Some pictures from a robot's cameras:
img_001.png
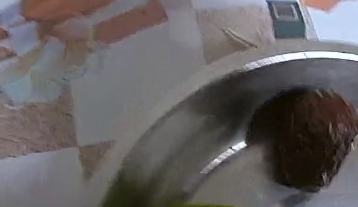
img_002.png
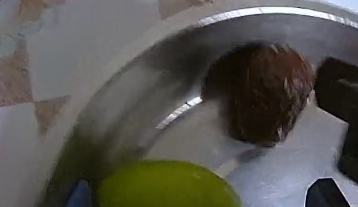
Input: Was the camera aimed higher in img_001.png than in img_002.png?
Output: Yes.
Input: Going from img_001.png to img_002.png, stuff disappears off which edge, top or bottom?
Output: Top.
